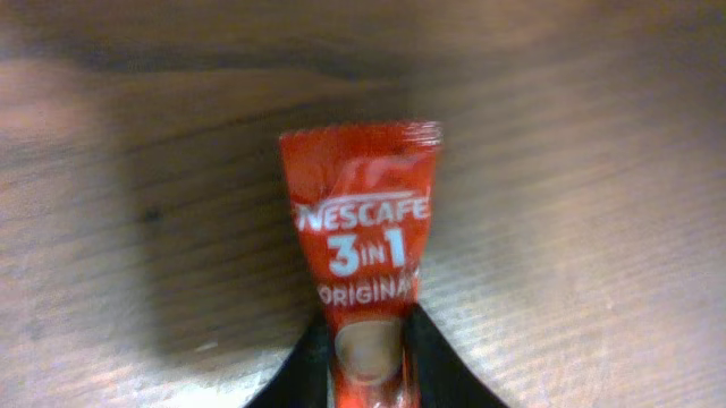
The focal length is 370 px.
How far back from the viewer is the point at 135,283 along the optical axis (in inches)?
3.35

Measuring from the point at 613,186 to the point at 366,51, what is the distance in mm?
79

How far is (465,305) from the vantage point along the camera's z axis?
0.103 metres

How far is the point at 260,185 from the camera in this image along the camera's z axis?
86 mm

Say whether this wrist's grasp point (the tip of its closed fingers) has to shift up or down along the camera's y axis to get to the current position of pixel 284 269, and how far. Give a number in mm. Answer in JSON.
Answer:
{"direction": "up", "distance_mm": 18}

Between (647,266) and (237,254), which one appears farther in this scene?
(647,266)

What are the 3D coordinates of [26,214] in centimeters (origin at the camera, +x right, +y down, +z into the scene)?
(-7.1, 0.3, 7.8)

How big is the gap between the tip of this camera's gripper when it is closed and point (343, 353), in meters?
0.014

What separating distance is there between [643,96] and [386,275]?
8.7 centimetres

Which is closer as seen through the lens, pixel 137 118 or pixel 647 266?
pixel 137 118

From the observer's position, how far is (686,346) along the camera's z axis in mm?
122

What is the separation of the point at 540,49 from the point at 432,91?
0.099 feet

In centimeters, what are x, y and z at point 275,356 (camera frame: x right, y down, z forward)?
(-2.2, 4.0, 9.5)

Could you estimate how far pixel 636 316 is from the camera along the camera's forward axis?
115mm

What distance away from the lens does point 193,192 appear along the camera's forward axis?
83mm

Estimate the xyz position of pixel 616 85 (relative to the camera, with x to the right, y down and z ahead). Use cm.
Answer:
(6.9, -3.1, 9.8)

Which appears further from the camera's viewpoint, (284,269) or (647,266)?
(647,266)

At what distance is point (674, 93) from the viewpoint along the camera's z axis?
0.102 m

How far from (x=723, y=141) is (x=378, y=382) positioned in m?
0.122

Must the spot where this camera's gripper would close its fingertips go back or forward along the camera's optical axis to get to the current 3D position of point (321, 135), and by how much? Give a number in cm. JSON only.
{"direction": "back", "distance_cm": 1.8}

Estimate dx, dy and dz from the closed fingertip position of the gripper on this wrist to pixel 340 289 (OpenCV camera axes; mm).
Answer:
(-4, -16, -14)

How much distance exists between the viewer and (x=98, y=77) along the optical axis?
0.246 ft

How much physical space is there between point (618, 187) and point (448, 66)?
62 mm

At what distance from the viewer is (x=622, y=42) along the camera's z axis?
0.096m
